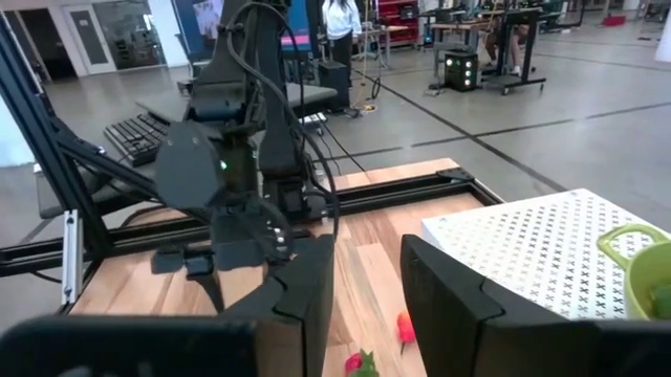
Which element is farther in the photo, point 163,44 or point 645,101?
point 163,44

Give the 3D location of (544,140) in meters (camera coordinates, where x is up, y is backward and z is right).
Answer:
(0.433, -2.961, 1.822)

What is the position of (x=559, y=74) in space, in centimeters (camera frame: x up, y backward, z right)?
(162.4, -475.2, 313.6)

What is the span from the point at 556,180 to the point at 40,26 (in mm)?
6663

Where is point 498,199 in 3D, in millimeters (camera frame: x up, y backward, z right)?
(-17, -645, 308)

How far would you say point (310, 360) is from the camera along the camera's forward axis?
69 mm

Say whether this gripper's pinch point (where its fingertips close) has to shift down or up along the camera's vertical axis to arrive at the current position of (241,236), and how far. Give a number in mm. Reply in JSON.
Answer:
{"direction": "down", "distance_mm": 27}

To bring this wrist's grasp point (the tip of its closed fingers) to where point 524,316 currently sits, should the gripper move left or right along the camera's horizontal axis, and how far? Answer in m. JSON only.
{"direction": "right", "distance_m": 0.022}

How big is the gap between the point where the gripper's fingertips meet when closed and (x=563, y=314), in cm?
24.3

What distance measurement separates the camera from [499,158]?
2.73 meters

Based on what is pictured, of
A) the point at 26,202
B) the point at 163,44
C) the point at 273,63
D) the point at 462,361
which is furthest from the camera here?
the point at 163,44

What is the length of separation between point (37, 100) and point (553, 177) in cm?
272.4

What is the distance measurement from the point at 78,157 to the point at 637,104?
15.269 ft

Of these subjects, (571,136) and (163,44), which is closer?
(571,136)

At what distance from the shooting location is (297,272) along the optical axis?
0.253 feet

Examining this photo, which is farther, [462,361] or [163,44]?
[163,44]

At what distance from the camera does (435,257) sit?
0.284 feet

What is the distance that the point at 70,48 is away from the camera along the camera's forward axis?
4.99 metres

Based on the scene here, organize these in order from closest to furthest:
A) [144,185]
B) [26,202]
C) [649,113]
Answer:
[144,185] < [26,202] < [649,113]

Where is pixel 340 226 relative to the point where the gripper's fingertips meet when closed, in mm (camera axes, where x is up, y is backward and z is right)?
(-50, -535, -3)

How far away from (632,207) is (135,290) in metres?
2.51

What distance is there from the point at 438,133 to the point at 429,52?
11.724 ft

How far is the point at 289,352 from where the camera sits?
0.05m

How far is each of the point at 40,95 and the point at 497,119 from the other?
3723mm

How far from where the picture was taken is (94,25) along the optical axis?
194.88 inches

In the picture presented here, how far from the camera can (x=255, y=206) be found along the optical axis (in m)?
0.36

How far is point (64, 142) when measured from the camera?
20.58 inches
